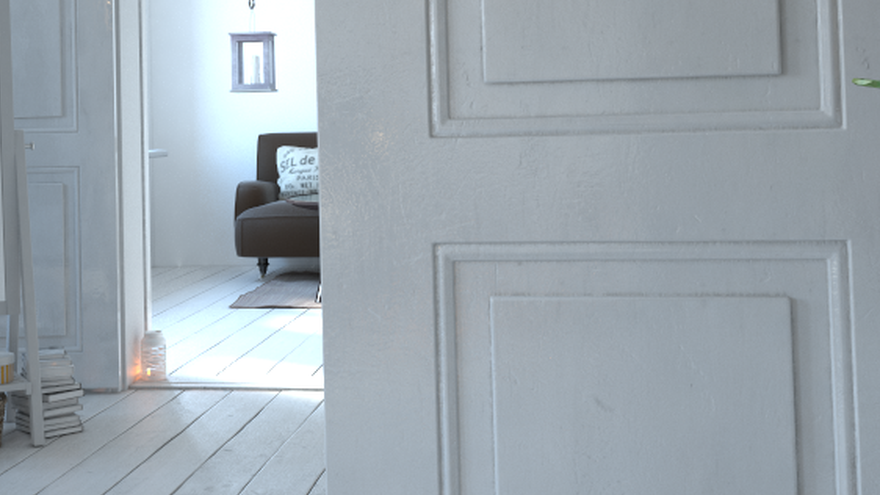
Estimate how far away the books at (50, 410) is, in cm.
413.7
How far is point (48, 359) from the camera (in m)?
4.13
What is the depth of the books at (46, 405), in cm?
414.3
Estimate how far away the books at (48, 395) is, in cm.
413.5
